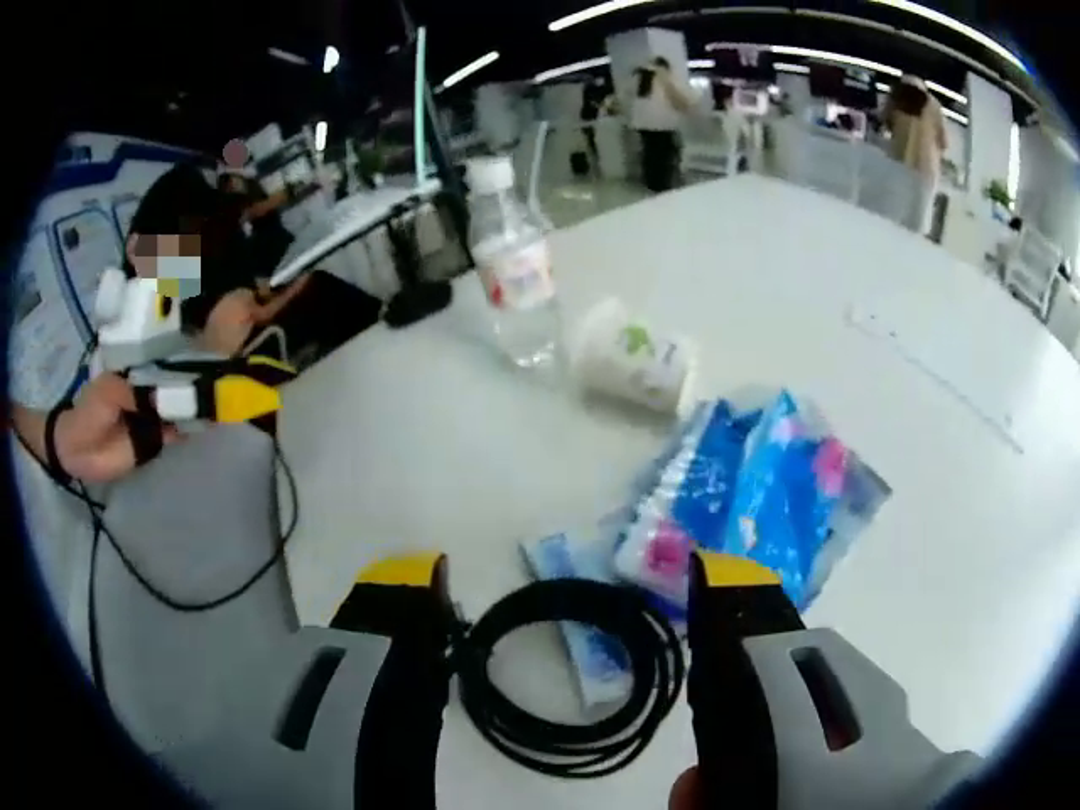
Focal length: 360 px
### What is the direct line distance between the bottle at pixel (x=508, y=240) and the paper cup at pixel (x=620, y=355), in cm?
11.3 cm

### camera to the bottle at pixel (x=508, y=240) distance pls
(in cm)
23.6 cm

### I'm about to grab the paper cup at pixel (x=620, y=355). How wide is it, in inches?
2.1 in

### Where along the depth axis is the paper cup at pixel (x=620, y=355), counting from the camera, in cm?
23.2 cm

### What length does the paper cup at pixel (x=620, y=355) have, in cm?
8.3 cm

